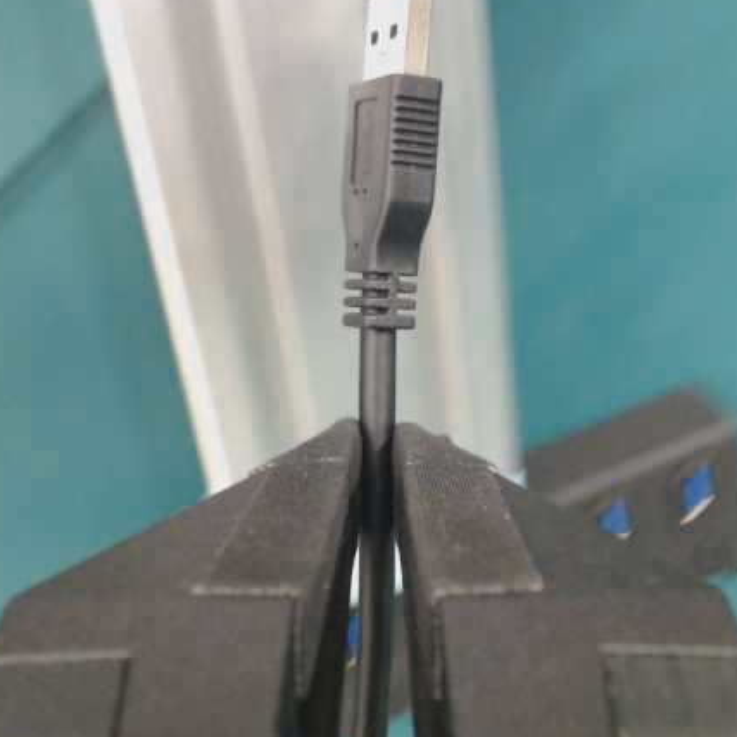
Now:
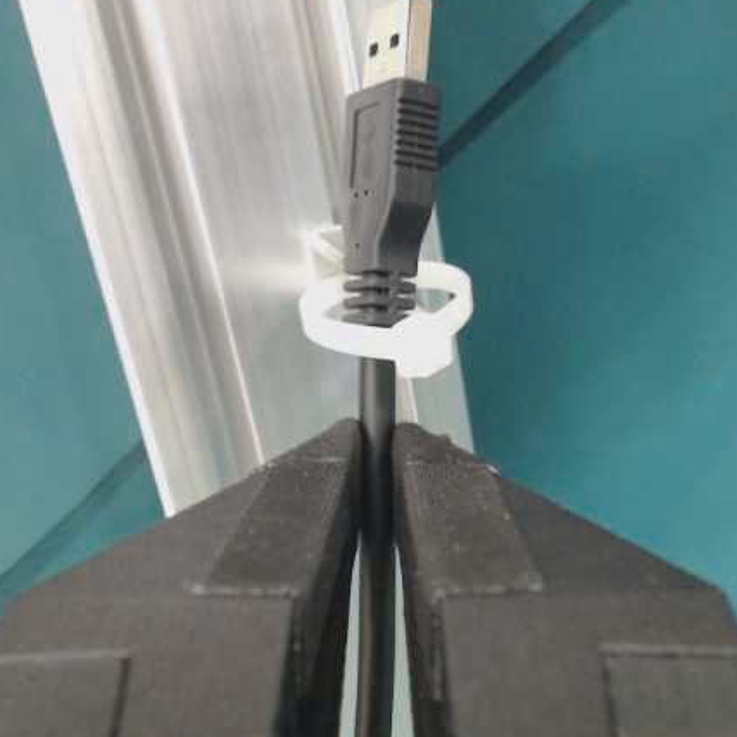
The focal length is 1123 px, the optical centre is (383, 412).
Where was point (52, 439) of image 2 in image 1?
[8, 80]
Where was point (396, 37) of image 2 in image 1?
moved
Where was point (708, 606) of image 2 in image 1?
on the gripper
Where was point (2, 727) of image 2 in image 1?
on the gripper
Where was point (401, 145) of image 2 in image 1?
moved
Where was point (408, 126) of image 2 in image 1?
moved
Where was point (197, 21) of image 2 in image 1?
out of view
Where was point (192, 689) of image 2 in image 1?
on the gripper
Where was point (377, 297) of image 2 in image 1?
moved
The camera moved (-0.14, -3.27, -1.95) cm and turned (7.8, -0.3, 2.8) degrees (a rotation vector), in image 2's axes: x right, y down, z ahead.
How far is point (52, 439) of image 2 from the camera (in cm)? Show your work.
In image 1: (8, 80)
Lens distortion: small
Corrected for the turn = (8, 80) rotated by (-7.8, 0.3, -2.8) degrees = (14, 259)
Shift in y = 259 - 439 = -180 px
Pixels from centre = 259 - 412 = -153 px
Depth = (focal length * move down - pixels from centre * move ahead) / shift = (1123 * (-3.27) - (-153) * (-1.95)) / (-180) = (-3672.21 - 298.35) / (-180) = -3970.56 / (-180) = 22.1 cm
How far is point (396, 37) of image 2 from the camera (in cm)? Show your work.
In image 1: it moved, so can't triangulate
Estimated depth: about 12.7 cm
